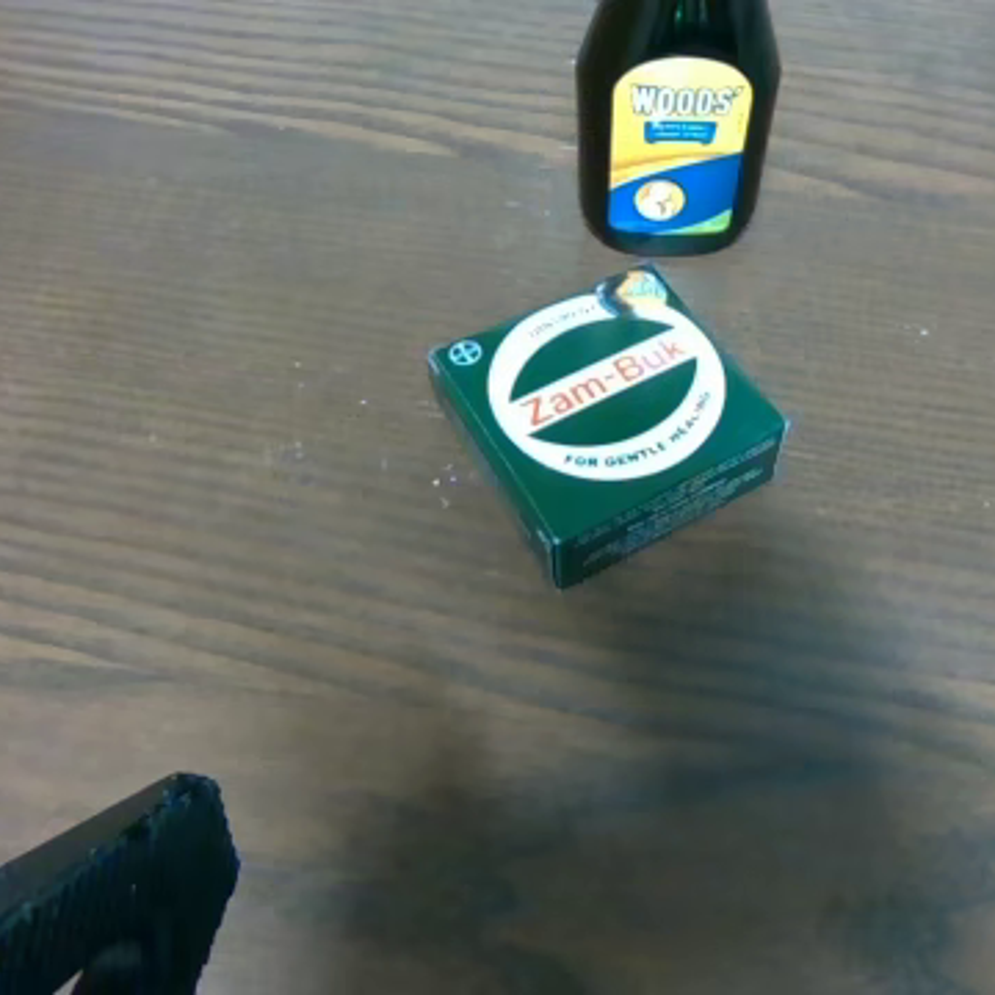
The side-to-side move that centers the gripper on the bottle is 11 millimeters to the right.
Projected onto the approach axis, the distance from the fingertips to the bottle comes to 173 millimeters.
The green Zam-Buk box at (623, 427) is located 125 millimeters from the end effector's fingertips.
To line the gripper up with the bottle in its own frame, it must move 72 millimeters up.
